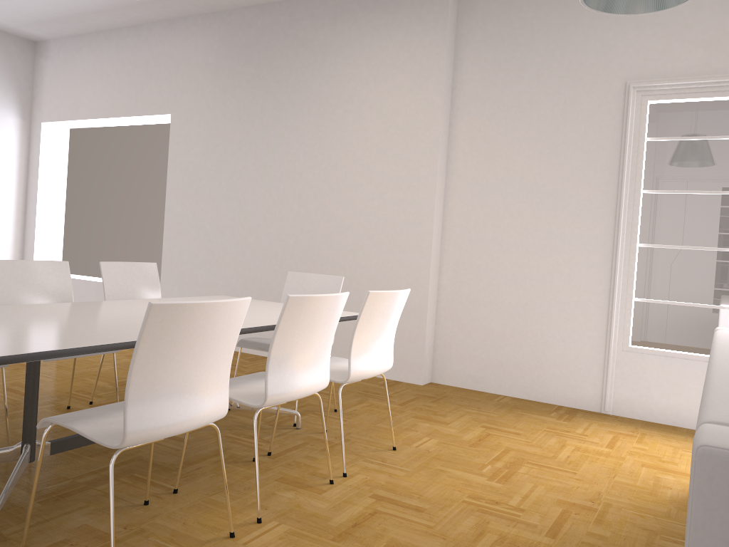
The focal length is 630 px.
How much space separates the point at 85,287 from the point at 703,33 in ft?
22.4

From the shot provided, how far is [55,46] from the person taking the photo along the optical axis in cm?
797

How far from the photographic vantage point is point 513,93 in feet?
17.1

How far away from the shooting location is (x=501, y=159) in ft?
17.2

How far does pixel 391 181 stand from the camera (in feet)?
18.2

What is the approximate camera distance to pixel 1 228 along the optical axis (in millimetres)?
7955

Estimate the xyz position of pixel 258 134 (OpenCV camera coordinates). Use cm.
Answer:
(-106, -126, 631)

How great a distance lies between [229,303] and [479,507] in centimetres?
154

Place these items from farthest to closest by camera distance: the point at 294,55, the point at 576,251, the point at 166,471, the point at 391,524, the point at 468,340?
the point at 294,55, the point at 468,340, the point at 576,251, the point at 166,471, the point at 391,524

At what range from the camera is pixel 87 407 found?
158 inches

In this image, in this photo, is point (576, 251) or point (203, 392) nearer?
point (203, 392)

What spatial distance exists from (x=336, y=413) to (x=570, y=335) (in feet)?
6.48

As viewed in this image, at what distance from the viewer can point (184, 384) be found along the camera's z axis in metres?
2.14

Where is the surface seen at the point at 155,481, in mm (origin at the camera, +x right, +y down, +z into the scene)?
(-962, 1016, 2906)

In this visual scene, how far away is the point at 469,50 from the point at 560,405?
3.04 metres

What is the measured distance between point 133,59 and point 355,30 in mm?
2968

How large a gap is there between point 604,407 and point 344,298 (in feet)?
9.42

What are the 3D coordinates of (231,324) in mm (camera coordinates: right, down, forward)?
(-478, 231, 2271)

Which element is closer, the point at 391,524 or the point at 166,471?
the point at 391,524

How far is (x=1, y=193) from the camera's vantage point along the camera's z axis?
26.0ft

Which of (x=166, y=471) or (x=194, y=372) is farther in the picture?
(x=166, y=471)

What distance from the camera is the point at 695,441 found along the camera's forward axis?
3.57 feet

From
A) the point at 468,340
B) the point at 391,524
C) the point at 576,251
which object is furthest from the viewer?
the point at 468,340
